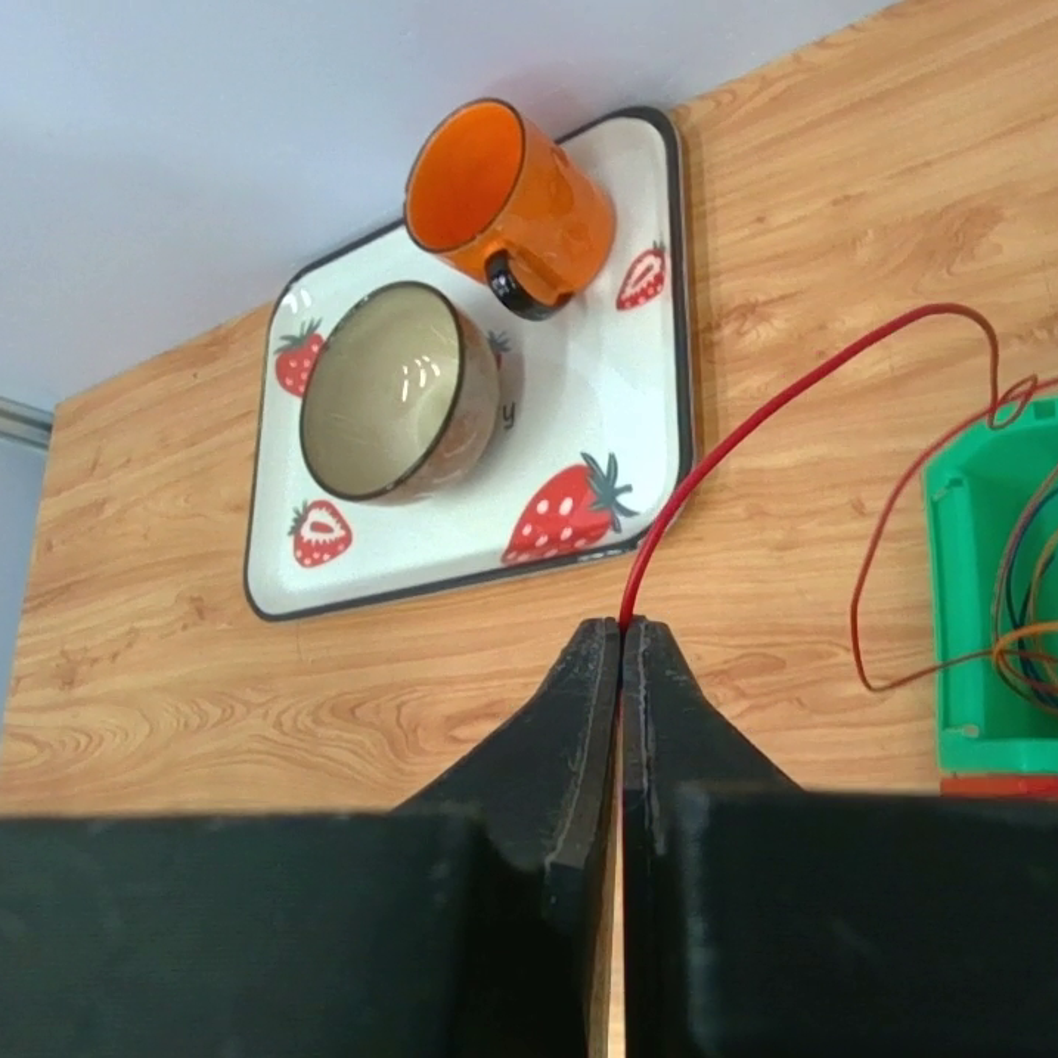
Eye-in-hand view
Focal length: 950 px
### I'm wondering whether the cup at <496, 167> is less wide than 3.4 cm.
No

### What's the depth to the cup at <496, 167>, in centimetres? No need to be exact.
53 cm

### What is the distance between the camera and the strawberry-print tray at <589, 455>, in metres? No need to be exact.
0.52 m

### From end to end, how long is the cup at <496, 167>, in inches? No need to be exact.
5 in

